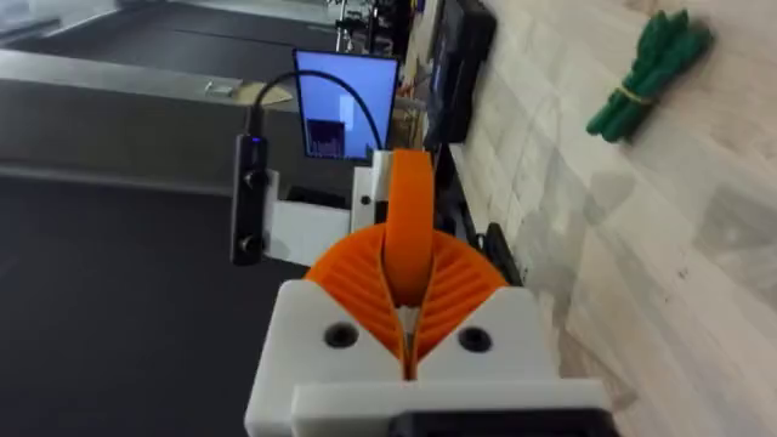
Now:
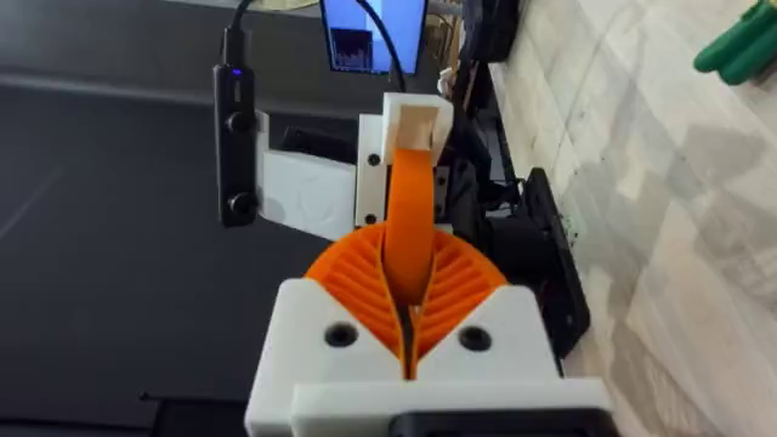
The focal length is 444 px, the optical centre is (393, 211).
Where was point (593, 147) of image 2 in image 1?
[533, 200]
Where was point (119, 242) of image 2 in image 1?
[77, 329]
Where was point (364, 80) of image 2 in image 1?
[337, 164]
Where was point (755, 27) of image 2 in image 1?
[615, 105]
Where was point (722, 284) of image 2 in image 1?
[622, 280]
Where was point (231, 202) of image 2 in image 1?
[243, 243]
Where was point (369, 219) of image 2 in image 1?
hidden
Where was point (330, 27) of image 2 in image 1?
[307, 118]
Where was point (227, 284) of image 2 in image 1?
[192, 371]
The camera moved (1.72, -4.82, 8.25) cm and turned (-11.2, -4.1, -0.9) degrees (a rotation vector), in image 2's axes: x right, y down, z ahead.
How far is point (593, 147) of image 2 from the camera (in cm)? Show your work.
Same point in image 1: (533, 200)
Lens distortion: small
Corrected for the turn = (533, 200) rotated by (11.2, 4.1, 0.9) degrees = (574, 113)
Disparity in y = 113 - 147 = -34 px
Pixels from centre = 113 - 211 = -98 px
Depth = (focal length × move down - pixels from centre × move ahead) / disparity = (444 × (-4.82) - (-98) × 8.25) / (-34) = (-2140.08 - (-808.5)) / (-34) = -1331.58 / (-34) = 39.2 cm
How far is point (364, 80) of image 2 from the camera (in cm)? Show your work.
Same point in image 1: (337, 164)
Lens distortion: small
Corrected for the turn = (337, 164) rotated by (11.2, 4.1, 0.9) degrees = (369, 73)
Disparity in y = 73 - 80 = -7 px, too small to triangulate
Estimated depth ≈ 371.8 cm
